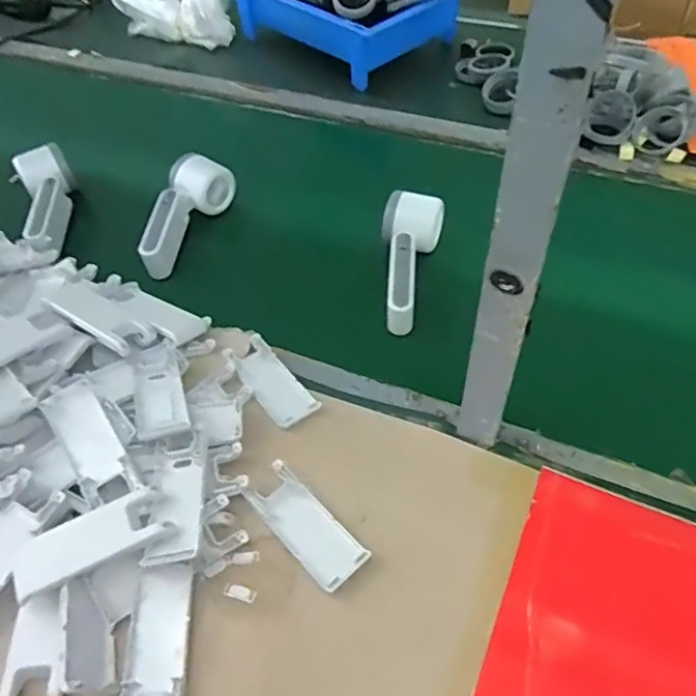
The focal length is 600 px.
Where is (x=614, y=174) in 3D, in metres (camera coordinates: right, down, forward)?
(0.323, -0.210, 0.721)

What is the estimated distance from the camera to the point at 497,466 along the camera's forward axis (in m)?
0.460

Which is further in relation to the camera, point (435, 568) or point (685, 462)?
point (685, 462)

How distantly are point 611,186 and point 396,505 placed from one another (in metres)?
0.503

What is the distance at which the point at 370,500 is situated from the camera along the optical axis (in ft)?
1.471

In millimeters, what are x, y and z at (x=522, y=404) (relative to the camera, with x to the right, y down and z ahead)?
(218, 70, 743)

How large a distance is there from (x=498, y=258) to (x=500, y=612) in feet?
0.773

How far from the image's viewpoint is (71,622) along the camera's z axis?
1.242ft

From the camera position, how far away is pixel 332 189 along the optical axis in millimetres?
1062

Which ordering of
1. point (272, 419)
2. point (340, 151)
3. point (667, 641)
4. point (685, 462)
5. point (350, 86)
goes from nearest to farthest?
1. point (667, 641)
2. point (272, 419)
3. point (685, 462)
4. point (350, 86)
5. point (340, 151)

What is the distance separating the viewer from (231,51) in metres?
0.984

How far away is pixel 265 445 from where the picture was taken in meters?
0.471

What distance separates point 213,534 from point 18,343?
233 mm

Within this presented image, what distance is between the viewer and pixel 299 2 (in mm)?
864

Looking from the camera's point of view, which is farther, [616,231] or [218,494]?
[616,231]

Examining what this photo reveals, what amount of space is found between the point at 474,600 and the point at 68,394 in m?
0.337

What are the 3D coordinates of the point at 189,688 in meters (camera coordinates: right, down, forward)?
(-0.100, 0.213, 0.373)

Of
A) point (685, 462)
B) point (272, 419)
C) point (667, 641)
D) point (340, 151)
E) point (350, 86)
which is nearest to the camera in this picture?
point (667, 641)

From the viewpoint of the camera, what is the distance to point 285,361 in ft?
1.767

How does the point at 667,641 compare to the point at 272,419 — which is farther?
the point at 272,419

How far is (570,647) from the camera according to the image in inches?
15.07

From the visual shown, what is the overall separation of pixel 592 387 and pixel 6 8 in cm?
118.7

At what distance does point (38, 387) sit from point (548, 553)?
0.418 metres
